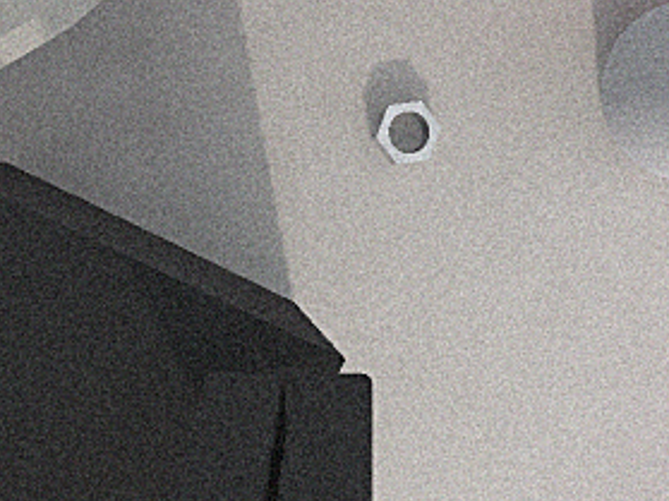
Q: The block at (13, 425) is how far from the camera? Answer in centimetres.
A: 11.1cm
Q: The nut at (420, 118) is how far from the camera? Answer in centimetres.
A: 16.4cm
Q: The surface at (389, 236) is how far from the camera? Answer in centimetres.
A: 16.8cm
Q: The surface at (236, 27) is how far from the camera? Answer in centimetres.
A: 16.1cm
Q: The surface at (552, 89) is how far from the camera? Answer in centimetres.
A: 17.1cm
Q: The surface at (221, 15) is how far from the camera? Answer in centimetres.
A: 16.1cm
